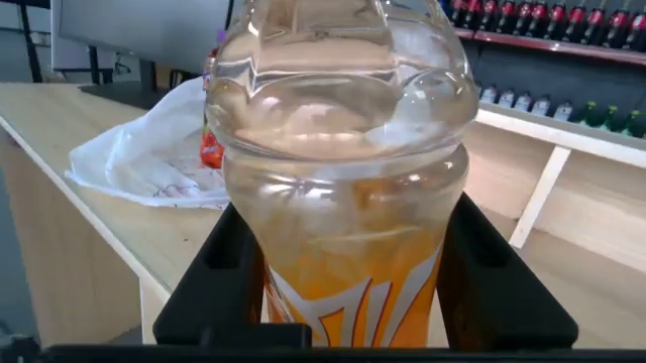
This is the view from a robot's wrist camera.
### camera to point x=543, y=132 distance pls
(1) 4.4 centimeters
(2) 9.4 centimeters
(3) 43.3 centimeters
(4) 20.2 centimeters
(3) 43.3 centimeters

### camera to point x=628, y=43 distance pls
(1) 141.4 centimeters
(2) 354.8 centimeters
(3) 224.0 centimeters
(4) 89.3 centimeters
(1) 141.4 centimeters

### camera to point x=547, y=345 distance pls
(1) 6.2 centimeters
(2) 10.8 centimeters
(1) 6.2 centimeters

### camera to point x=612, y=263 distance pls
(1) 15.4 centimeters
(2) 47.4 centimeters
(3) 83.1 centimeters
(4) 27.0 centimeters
(2) 47.4 centimeters

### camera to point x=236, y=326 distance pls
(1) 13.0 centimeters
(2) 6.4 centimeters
(2) 6.4 centimeters

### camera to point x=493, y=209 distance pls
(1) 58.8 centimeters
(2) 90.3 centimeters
(1) 58.8 centimeters

